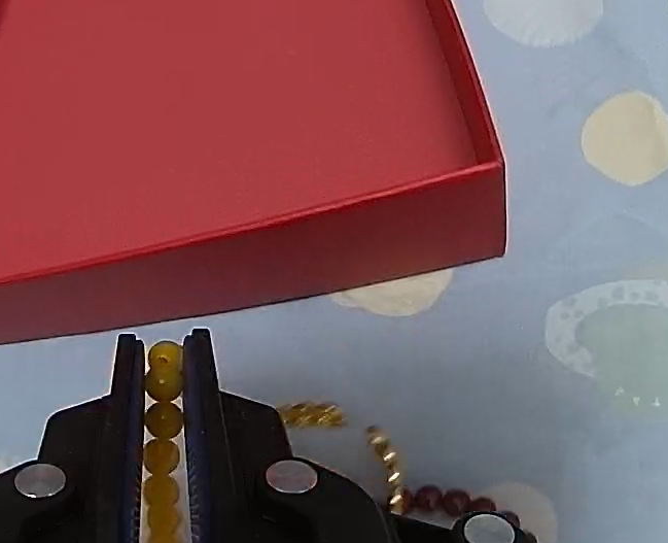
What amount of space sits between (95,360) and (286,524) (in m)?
0.154

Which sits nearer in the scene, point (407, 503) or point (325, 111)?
point (407, 503)

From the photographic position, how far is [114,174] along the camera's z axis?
244mm

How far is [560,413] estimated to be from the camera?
16.6 centimetres

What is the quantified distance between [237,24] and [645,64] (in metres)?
0.171

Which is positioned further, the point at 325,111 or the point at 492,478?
the point at 325,111

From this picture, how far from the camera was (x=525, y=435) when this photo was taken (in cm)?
16.7

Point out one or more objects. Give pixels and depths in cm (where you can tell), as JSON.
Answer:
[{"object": "yellow bead bracelet", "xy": [166, 457]}, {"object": "red box", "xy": [213, 81], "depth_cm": 25.0}]

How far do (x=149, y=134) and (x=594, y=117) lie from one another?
0.562 feet

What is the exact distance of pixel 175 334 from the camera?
20.6 centimetres

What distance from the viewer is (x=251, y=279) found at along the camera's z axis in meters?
0.183

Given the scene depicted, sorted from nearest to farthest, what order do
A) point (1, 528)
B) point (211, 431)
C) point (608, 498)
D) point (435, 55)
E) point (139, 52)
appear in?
1. point (1, 528)
2. point (211, 431)
3. point (608, 498)
4. point (435, 55)
5. point (139, 52)

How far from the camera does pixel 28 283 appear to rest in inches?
6.80

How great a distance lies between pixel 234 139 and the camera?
23.5cm

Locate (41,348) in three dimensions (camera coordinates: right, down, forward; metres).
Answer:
(-0.106, 0.031, 0.217)

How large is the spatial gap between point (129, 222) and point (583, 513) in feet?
0.608

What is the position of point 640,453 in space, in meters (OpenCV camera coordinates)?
(0.086, 0.050, 0.155)

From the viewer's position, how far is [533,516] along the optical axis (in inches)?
6.18
